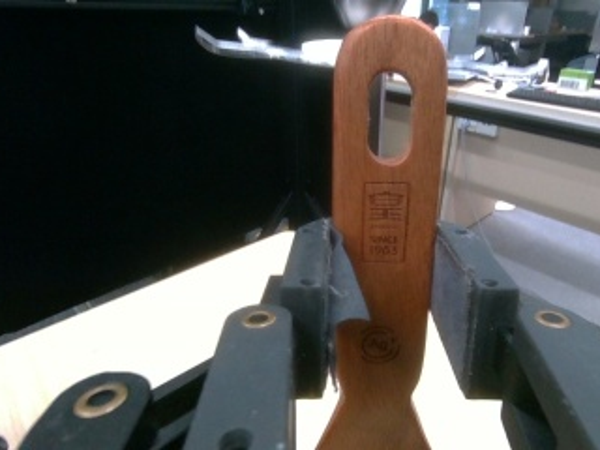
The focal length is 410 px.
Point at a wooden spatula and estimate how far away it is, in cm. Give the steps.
Pixel: (385, 192)
Edge pixels: (339, 231), (433, 235)
Apparent size = √((433 − 339)² + (235 − 231)²) = 94 px
Physical size ≈ 2.2 cm
Depth = focal length × physical size / apparent size = 410 × 2.2 / 94 = 9.6 cm
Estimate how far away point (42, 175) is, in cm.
104.6
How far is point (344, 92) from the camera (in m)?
0.088
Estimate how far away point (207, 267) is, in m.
0.692
